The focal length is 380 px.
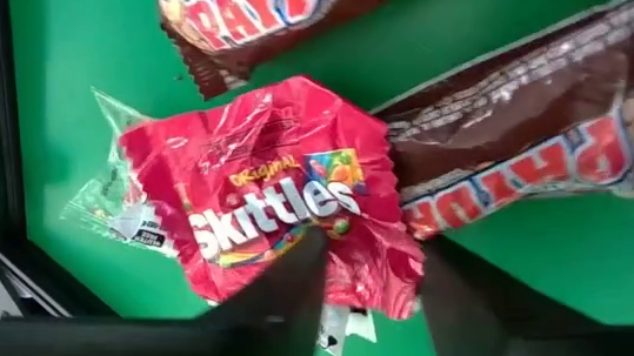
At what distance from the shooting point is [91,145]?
0.560 feet

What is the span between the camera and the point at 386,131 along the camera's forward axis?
3.44 inches

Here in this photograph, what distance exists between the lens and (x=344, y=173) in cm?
9.1

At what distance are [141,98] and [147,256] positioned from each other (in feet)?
0.277

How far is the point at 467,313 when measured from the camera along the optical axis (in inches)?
2.65

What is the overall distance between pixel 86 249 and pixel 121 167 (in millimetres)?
81

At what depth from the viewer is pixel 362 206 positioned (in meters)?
0.091

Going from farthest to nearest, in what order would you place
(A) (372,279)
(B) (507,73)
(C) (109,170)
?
(C) (109,170)
(A) (372,279)
(B) (507,73)

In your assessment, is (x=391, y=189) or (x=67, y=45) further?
(x=67, y=45)

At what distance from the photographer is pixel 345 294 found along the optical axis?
0.101 metres

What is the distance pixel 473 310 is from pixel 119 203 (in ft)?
0.484

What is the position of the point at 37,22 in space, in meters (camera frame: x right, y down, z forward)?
(-0.112, -0.062, 0.153)

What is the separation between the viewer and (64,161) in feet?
0.608

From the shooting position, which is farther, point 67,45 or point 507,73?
point 67,45

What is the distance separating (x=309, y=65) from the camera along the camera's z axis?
11.1 cm

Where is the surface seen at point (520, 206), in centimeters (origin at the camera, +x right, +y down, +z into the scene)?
(5.3, 0.7, 9.8)

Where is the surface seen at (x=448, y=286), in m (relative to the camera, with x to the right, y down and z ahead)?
(0.026, 0.022, 0.075)

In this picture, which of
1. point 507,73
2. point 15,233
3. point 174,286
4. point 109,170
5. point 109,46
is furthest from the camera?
point 15,233

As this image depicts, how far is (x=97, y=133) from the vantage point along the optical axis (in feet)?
0.541

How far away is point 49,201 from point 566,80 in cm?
23.7

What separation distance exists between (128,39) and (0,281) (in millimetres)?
202

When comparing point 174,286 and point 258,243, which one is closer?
point 258,243
